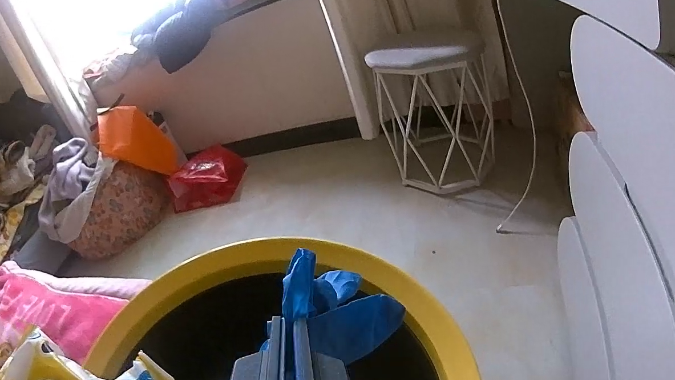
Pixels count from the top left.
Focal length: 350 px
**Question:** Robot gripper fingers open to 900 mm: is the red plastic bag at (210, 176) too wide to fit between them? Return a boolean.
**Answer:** false

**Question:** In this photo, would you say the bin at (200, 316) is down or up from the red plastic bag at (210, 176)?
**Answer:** down

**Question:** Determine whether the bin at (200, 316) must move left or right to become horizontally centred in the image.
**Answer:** right

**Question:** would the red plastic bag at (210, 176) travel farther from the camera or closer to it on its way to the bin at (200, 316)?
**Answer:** closer

